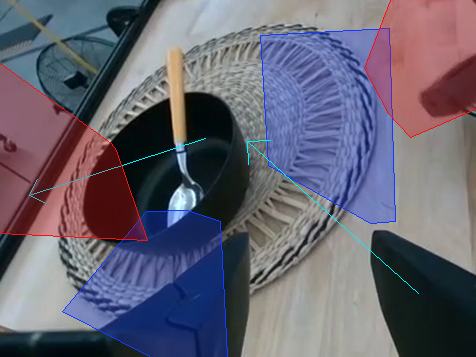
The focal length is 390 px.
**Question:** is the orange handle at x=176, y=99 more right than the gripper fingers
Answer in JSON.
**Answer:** {"value": false}

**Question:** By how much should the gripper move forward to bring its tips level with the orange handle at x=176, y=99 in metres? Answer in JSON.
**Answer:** {"value_m": 0.271}

